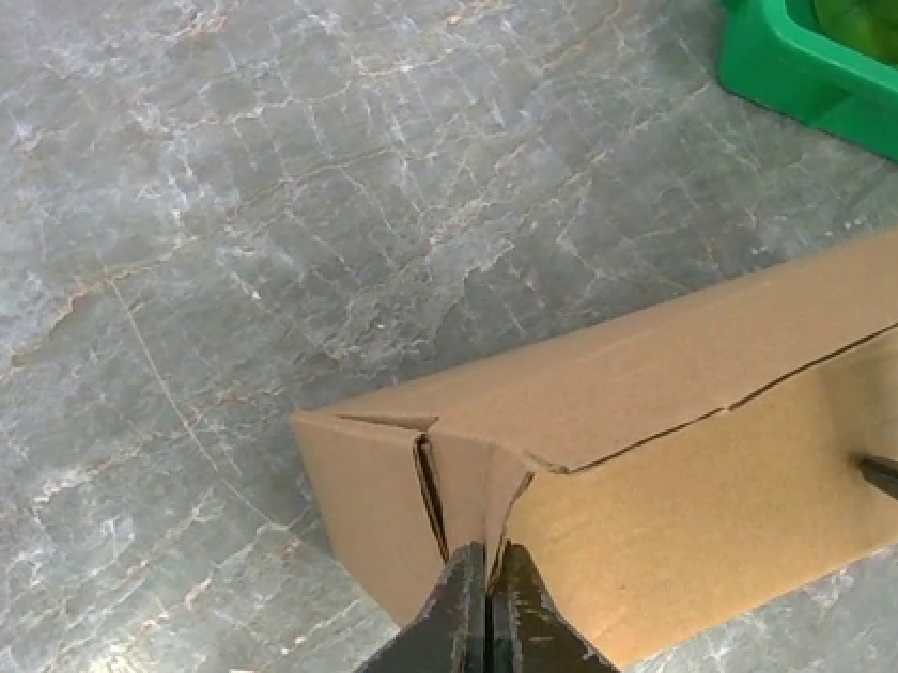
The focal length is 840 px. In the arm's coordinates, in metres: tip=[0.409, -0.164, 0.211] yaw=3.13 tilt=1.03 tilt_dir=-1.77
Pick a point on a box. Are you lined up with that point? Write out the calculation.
Box: pixel (768, 436)
Spot straight below the gripper: (369, 573)
Error right in the picture ≈ 0.071 m
Error up in the picture ≈ 0.030 m
Picture right, in the arm's axes = (cos(yaw), sin(yaw)) = (cos(3.13), sin(3.13)) = (-1.000, 0.012)
Picture up, in the arm's axes = (-sin(yaw), cos(yaw)) = (-0.012, -1.000)
Move = error right × picture right + error up × picture up = 0.071 × (-1.000, 0.012) + 0.030 × (-0.012, -1.000) = (-0.071, -0.029) m
Target = tip + move = (0.409, -0.164) + (-0.071, -0.029) = (0.338, -0.193) m
Distance to move = √((-0.071)² + (-0.029)²) = 0.077 m
Lined up (within 0.02 m)? 0.077 ≥ 0.02, so no
